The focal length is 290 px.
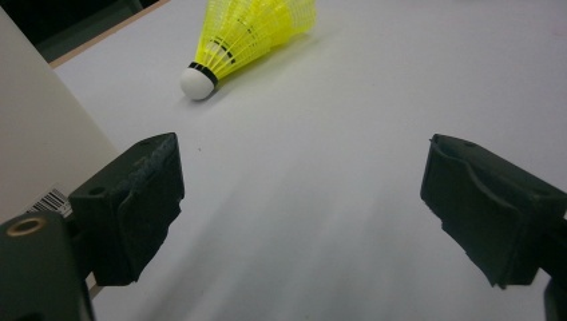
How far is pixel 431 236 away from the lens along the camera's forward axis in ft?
0.424

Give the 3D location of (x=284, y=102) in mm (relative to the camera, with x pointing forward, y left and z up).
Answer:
(219, -2, 43)

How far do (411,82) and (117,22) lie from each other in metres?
1.875

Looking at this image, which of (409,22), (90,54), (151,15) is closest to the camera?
(409,22)

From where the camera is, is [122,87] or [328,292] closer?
[328,292]

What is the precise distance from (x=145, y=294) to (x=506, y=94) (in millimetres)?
237

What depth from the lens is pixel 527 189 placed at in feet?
0.205

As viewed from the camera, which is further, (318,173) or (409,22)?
(409,22)

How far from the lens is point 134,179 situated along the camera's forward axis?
0.241ft

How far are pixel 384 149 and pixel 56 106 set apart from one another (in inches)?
6.37

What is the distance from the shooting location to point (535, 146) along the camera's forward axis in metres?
0.152

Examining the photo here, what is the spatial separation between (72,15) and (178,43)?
5.322 feet

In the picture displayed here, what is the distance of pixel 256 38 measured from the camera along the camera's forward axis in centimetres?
24.4

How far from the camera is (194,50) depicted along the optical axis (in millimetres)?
314

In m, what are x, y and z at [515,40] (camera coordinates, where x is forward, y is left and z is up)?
(0.219, -0.178, 0.091)

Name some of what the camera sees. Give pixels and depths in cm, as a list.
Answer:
- shuttlecock (246, 35): 23.9 cm

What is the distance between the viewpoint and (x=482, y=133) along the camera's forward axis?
0.539ft

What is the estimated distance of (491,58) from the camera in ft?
0.689
